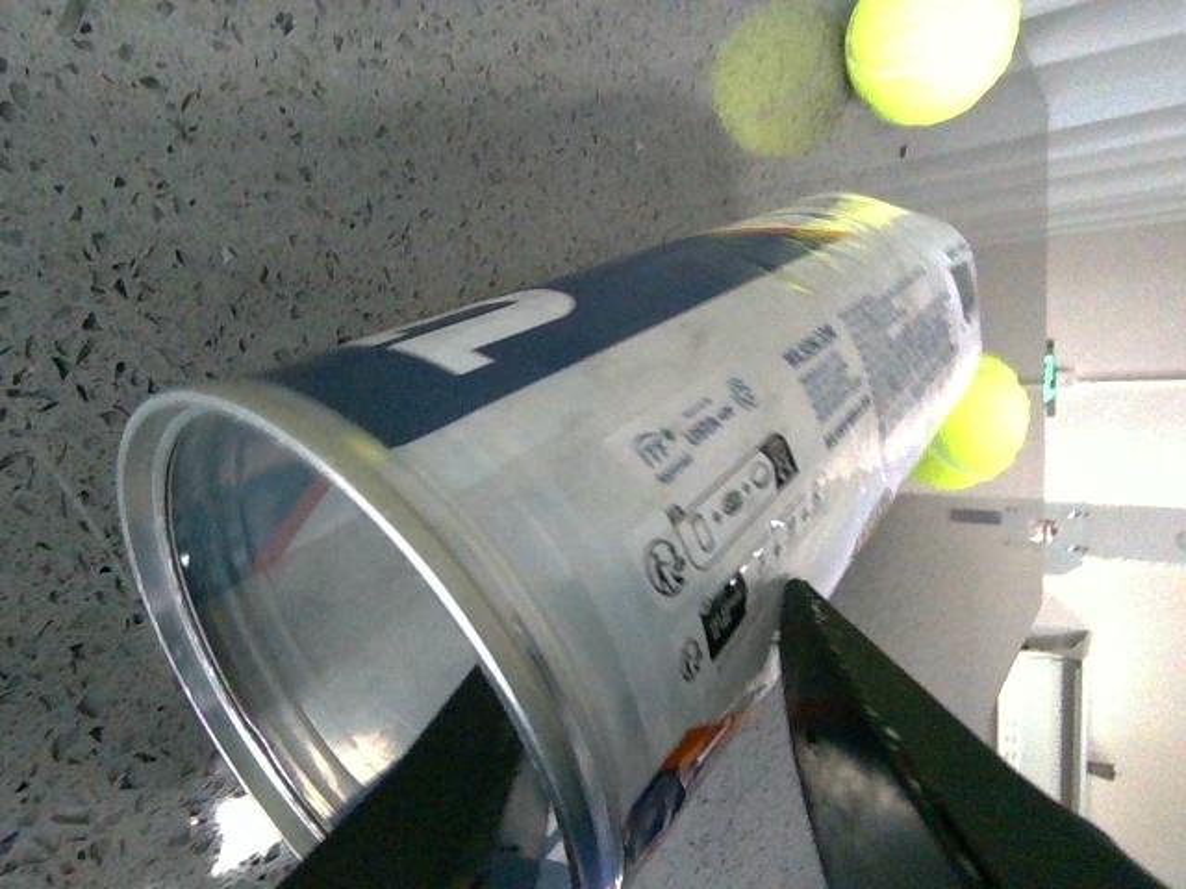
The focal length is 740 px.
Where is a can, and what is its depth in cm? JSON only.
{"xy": [558, 491], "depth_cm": 7.2}
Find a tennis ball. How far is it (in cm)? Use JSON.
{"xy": [923, 56], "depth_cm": 28.6}
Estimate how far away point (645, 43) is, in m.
0.194
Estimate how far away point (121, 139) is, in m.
0.094
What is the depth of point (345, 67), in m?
0.120
